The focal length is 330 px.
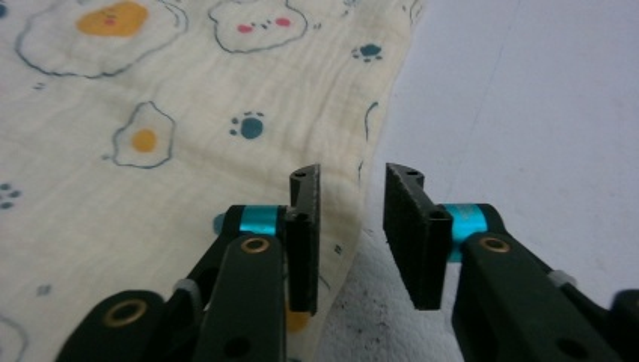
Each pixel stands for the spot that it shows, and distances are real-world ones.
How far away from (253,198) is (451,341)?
0.081 meters

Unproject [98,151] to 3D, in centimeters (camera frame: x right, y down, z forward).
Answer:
(-8.9, -1.2, 13.1)

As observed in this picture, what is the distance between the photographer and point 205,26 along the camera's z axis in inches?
7.02

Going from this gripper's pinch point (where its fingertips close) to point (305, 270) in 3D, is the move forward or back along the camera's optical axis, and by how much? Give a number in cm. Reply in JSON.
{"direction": "back", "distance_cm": 3.8}

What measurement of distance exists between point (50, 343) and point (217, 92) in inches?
4.31

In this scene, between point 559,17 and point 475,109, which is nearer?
point 475,109

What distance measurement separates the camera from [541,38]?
0.189 meters

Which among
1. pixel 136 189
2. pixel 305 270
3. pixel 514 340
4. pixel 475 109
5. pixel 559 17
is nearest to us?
pixel 514 340

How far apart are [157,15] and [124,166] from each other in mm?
102

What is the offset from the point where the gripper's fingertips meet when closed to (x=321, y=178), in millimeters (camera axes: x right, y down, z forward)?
(-8, -7, 17)

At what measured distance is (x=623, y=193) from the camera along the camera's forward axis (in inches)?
5.28

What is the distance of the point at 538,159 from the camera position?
14.1cm

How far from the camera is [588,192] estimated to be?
0.438ft

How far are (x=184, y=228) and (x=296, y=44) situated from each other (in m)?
0.112

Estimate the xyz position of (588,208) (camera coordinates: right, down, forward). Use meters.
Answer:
(0.107, 0.011, 0.129)

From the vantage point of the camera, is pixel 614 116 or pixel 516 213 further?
pixel 614 116

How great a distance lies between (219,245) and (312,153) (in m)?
0.072

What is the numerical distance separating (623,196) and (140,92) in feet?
0.696

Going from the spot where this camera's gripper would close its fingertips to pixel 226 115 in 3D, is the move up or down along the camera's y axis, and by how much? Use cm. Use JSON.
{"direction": "up", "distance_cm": 3.5}

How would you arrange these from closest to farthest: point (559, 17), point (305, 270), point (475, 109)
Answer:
point (305, 270) < point (475, 109) < point (559, 17)

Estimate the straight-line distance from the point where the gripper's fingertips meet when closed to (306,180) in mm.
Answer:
26

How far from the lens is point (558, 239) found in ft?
0.399

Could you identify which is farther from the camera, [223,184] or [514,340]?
[223,184]

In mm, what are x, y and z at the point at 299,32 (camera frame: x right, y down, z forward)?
(-11, -81, 179)

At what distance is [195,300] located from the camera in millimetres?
62

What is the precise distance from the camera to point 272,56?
16.8 cm

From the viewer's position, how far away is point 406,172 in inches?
3.68
